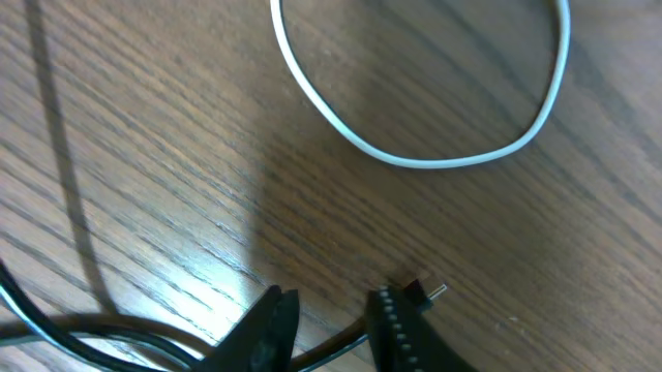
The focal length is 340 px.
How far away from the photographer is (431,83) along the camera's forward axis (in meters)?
0.129

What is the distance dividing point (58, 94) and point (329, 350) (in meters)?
0.133

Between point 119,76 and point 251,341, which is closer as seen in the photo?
point 251,341

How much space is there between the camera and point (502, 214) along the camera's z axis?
133 mm

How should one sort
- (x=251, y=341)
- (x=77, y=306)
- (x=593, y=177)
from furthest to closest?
(x=593, y=177), (x=77, y=306), (x=251, y=341)

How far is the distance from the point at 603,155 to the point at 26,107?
218mm

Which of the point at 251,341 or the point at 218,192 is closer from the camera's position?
the point at 251,341

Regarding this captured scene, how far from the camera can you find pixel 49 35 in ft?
0.375

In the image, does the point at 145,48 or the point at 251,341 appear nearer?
the point at 251,341

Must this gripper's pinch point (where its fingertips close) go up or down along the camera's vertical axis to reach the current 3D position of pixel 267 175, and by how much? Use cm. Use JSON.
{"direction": "up", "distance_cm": 3.8}

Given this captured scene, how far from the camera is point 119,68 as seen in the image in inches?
4.61

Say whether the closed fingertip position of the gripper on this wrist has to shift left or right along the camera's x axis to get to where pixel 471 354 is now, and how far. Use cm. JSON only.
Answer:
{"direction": "right", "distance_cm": 5.6}

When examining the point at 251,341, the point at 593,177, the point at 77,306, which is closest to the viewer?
the point at 251,341

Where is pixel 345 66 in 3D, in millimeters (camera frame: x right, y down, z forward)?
(5, -45, 125)

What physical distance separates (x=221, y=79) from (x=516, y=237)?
5.06 inches

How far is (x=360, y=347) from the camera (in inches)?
5.01

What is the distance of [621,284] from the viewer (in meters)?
0.139

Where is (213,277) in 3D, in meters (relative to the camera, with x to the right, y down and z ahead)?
(-0.043, 0.033, 0.121)

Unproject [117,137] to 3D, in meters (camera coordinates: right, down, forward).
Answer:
(-0.076, -0.017, 0.117)

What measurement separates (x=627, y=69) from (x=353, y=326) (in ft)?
0.501

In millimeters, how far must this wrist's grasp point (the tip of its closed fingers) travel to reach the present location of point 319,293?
31

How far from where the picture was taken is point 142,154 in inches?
4.66

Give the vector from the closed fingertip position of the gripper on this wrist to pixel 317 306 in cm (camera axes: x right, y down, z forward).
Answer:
(-0.5, 1.1, 3.0)

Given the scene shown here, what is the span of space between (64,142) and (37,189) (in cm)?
1.9

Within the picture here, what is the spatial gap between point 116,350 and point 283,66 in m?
0.118

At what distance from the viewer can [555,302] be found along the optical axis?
0.136 meters

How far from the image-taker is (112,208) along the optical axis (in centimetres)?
11.7
